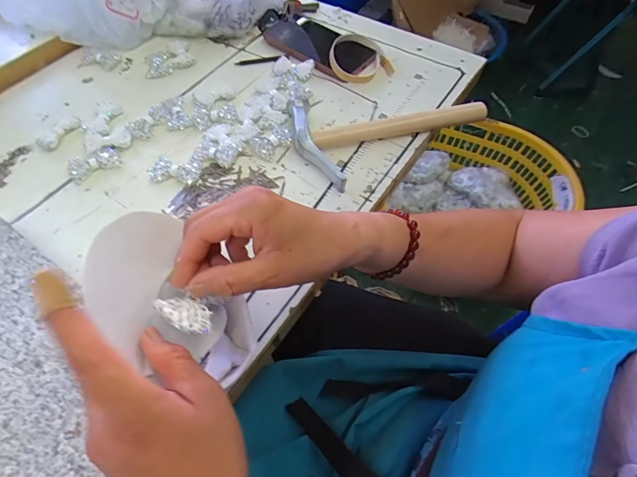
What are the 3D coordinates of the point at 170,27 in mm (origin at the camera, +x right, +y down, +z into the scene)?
(-231, -328, 549)

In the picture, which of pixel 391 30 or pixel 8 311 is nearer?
pixel 8 311

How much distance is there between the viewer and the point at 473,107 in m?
0.476

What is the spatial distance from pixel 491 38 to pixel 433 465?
2.014 metres

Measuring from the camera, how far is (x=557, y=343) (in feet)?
0.833

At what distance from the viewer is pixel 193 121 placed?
0.458 m

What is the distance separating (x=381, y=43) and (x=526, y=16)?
1896mm

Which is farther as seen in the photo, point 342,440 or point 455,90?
point 455,90

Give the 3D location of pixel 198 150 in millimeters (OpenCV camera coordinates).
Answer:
(-146, -106, 432)

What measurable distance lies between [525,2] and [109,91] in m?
2.266

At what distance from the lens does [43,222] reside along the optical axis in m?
0.377

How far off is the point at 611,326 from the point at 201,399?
0.238 meters

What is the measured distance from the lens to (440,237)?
321 millimetres

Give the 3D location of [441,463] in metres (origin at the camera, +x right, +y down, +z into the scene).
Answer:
(0.080, 0.149, 0.252)

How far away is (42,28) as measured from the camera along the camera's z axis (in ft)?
1.642

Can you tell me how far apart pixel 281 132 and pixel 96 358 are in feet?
1.155

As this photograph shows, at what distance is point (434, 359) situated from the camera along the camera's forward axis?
0.448 metres

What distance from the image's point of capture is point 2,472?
0.242m

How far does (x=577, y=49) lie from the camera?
172.9 centimetres

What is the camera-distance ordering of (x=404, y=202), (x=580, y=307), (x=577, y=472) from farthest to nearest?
(x=404, y=202) → (x=580, y=307) → (x=577, y=472)

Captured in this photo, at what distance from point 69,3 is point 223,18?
21.0 cm

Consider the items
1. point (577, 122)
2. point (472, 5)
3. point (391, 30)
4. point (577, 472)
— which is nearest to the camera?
point (577, 472)

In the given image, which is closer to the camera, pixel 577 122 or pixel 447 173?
pixel 447 173
